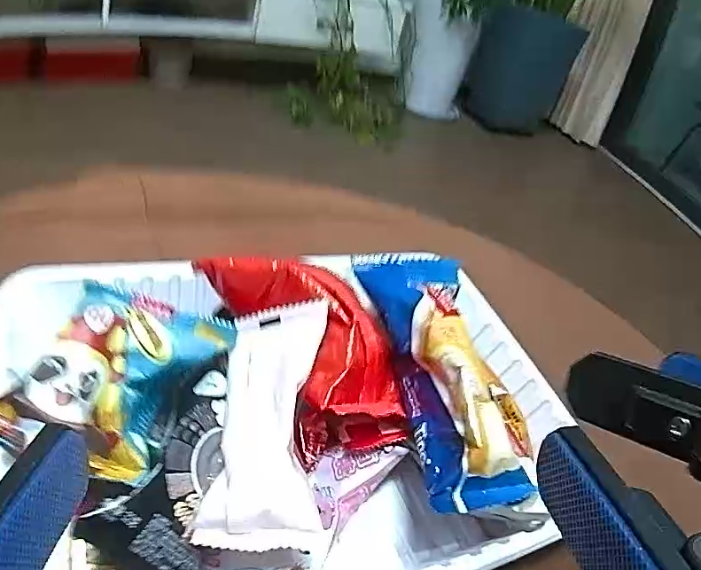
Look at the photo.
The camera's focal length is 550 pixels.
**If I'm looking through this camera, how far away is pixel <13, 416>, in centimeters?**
Roughly 18.2 centimeters from the viewpoint.

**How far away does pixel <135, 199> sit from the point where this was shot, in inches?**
Pixel <135, 199> sits about 14.6 inches away.

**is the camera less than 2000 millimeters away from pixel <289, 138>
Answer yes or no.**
Yes.

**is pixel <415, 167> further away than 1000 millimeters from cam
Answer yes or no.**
Yes.

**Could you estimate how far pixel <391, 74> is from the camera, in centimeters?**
Approximately 196.5 centimeters.

